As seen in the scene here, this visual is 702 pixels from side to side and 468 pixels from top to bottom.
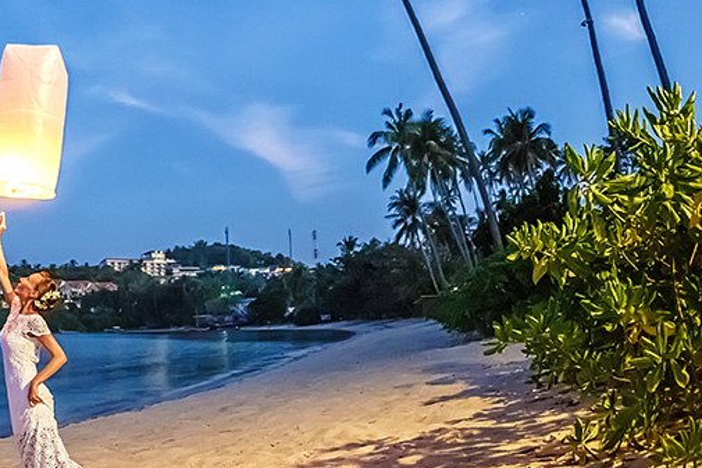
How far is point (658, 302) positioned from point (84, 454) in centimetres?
659

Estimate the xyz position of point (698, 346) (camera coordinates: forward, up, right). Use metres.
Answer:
(3.88, -0.44, 1.40)

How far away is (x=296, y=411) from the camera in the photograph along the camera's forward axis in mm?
9876

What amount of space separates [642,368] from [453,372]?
6.87 metres

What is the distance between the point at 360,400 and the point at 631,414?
18.6ft

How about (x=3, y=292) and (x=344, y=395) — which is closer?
(x=3, y=292)

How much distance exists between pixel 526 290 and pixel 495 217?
1290 cm

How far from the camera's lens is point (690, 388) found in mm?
3979

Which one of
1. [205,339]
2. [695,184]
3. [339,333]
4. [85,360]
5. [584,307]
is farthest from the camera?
[205,339]

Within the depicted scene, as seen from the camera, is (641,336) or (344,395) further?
(344,395)

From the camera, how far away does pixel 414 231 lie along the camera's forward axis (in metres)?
62.4

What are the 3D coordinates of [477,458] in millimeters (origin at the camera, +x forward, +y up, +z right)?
(5348, -1318, 695)

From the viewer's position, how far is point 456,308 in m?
16.6

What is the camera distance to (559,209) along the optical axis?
45.3 feet

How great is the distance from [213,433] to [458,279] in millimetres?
13102

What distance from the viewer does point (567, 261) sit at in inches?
167

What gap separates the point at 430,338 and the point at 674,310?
1958 cm

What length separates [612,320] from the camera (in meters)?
4.08

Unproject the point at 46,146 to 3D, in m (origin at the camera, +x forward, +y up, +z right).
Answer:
(3.73, 0.41, -1.46)

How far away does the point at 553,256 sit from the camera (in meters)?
4.26

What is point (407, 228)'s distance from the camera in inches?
2475

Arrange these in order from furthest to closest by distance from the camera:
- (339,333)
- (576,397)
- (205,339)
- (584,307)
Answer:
1. (205,339)
2. (339,333)
3. (576,397)
4. (584,307)

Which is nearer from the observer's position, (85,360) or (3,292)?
(3,292)
